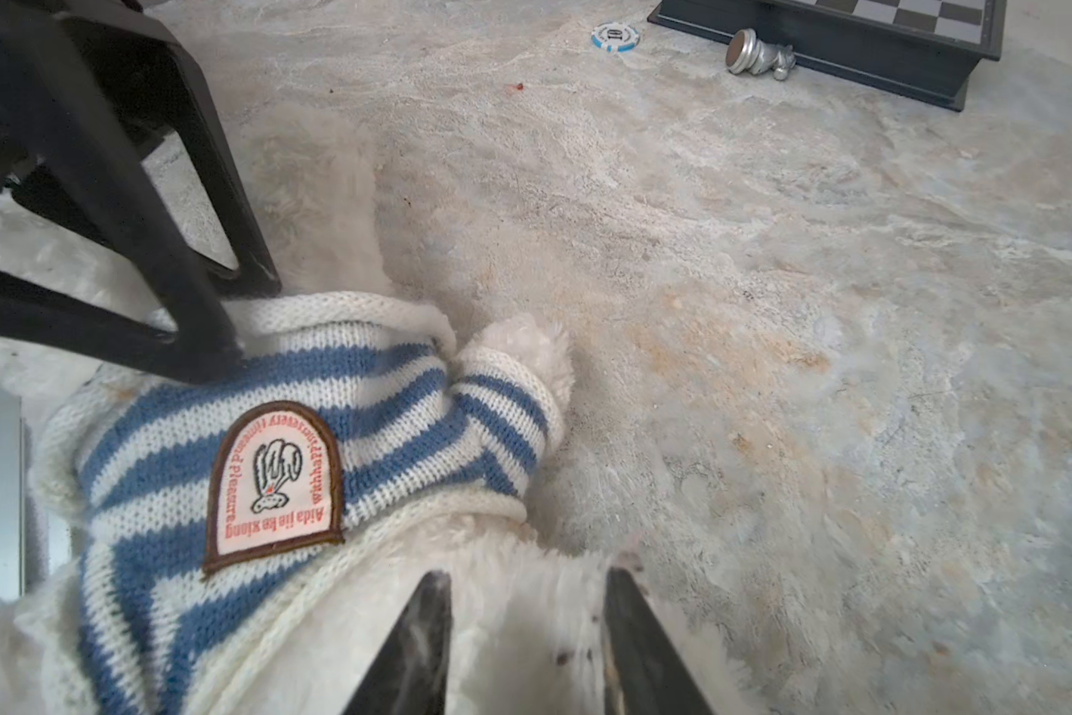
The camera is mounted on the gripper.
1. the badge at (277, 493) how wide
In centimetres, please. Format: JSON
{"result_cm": 3.4}
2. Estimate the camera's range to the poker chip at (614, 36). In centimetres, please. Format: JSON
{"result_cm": 43.3}
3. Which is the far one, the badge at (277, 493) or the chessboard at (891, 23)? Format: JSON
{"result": "chessboard"}
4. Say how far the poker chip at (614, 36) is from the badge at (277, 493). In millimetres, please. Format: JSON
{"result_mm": 423}
